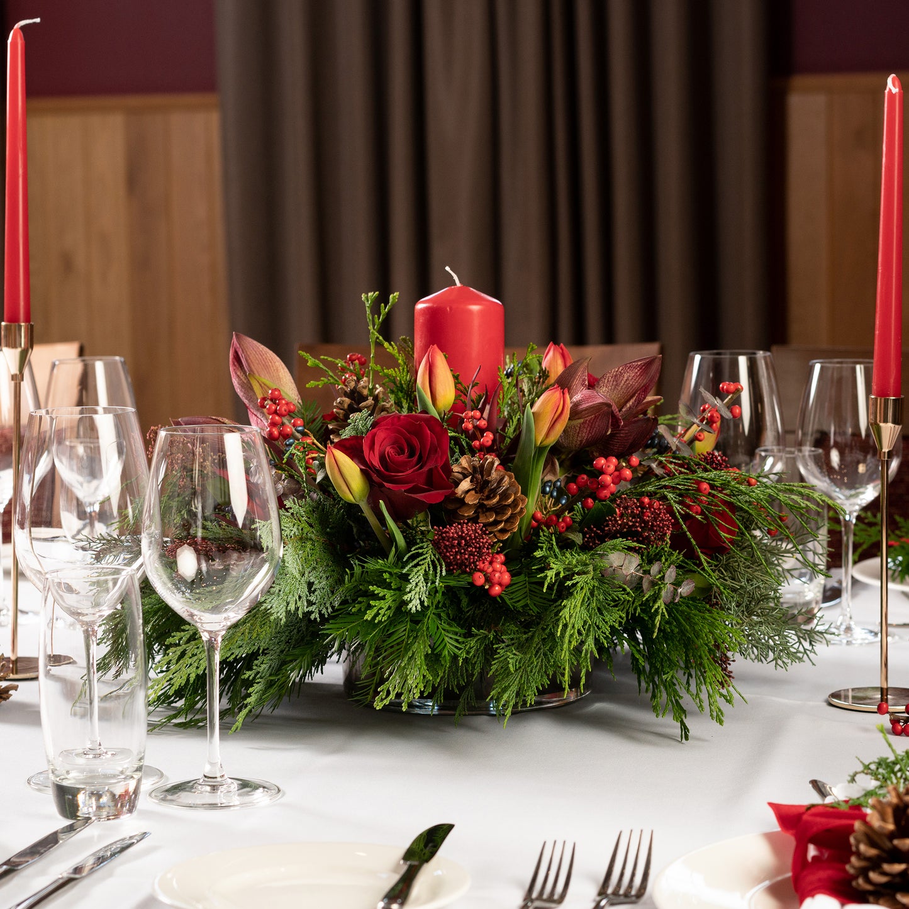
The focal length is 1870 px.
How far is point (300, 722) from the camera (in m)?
1.345
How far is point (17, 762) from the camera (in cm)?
126.9
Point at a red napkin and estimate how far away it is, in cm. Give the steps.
Position in the image: (821, 849)
Edges: (808, 807), (840, 901)
Size in the image = sqrt((840 - 808)^2 + (901 - 807)^2) = 99 px
Physical size ≈ 5.4 cm
Distance from the camera = focal length * physical size / size in the image = 1870 * 5.4 / 99 = 102.0 cm
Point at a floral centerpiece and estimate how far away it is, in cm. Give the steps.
Position in the image: (499, 540)
Edges: (150, 594), (794, 540)
Size in the image = sqrt((794 - 150)^2 + (594 - 540)^2) = 646 px
Physical size ≈ 45.7 cm
Distance from the camera = focal length * physical size / size in the image = 1870 * 45.7 / 646 = 132.3 cm
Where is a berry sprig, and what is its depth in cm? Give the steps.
Position in the image: (287, 426)
Edges: (267, 394), (314, 472)
Size in the image = sqrt((314 - 267)^2 + (472 - 394)^2) = 91 px
Physical size ≈ 6.7 cm
Distance from the camera = focal length * physical size / size in the image = 1870 * 6.7 / 91 = 137.7 cm
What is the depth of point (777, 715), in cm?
135.6
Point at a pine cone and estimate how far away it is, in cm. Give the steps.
Position in the image: (486, 496)
Edges: (457, 463), (516, 528)
Size in the image = sqrt((516 - 457)^2 + (528 - 463)^2) = 88 px
Physical size ≈ 5.9 cm
Distance from the camera = focal length * physical size / size in the image = 1870 * 5.9 / 88 = 125.4 cm
